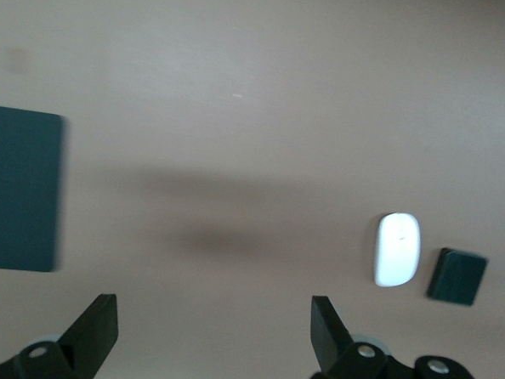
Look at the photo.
Taken left-right from the claw, the mouse at (398, 238) is located 0.24 m to the right.
Measured along the approach axis, the fingertips are short of the mouse at (398, 238) by 0.29 m.
